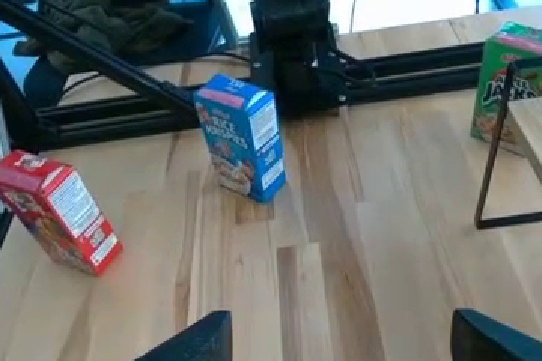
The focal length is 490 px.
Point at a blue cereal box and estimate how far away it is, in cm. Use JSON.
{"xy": [234, 104], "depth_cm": 46.1}
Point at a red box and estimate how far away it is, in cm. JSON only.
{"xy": [36, 182], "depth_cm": 42.2}
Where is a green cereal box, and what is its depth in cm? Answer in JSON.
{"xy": [518, 42], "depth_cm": 47.1}
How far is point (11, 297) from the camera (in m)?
0.507
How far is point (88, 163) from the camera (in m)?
0.633
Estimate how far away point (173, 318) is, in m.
0.468
